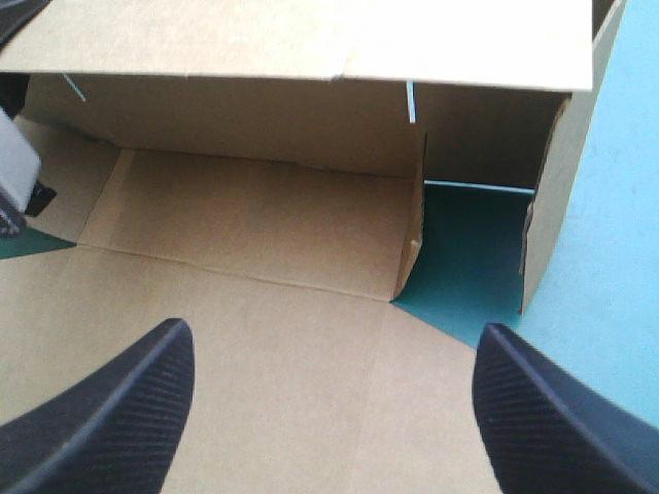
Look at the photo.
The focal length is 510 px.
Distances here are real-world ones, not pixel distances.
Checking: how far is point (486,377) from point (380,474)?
Straight line: 0.230 m.
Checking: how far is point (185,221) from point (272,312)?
Straight line: 0.113 m.
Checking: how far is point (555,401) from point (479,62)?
Straight line: 0.130 m.
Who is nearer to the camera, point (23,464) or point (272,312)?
Point (23,464), I think.
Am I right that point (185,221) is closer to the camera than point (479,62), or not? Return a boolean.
false
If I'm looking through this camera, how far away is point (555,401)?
That's 0.085 m.
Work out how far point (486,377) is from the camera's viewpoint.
Somewhere near 0.113 m.
